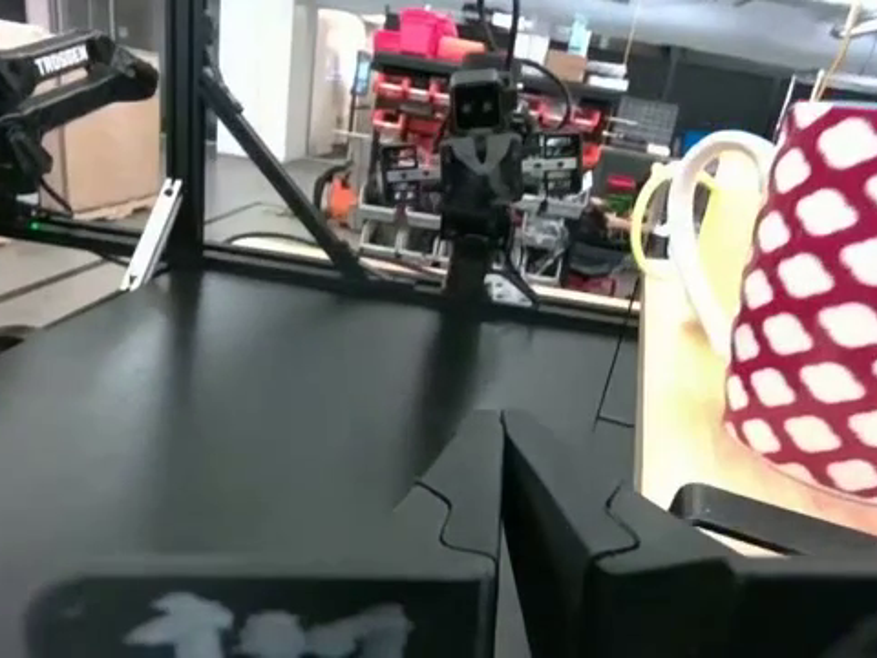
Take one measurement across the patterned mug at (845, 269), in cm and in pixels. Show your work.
Physical size ≈ 10.7 cm
Edges: (845, 105), (845, 494)
Size in pixels = 494 − 105 = 389 px
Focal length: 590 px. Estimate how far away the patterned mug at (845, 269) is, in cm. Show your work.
Depth = focal length × physical size / size in pixels = 590 × 10.7 / 389 = 16.2 cm
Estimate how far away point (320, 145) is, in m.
4.898
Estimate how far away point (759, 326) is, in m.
0.178
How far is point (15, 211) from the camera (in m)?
0.774
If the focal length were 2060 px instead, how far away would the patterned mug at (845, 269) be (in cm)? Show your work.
Depth = focal length × physical size / size in pixels = 2060 × 10.7 / 389 = 56.7 cm
